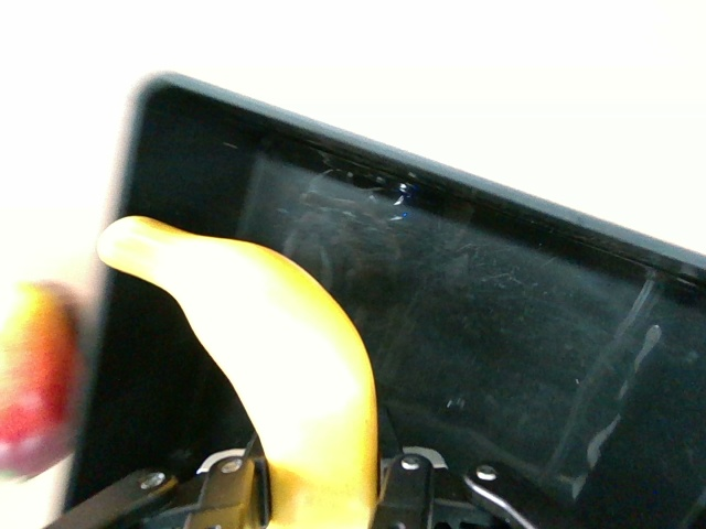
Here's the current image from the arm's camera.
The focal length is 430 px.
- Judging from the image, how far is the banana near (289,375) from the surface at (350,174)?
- That's roughly 13.4 centimetres.
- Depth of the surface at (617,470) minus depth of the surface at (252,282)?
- Roughly 12.7 centimetres.
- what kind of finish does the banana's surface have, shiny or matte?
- shiny
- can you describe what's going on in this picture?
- a gripper at the bottom of the view has a yellow banana between its fingers, above a black tray with a scuffed bottom. a blurry red and yellow rounded object sits outside the tray on the left, and the surface around it is bright white.
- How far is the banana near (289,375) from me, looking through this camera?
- I'd estimate 11.5 centimetres.
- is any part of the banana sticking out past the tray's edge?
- yes, its tip does
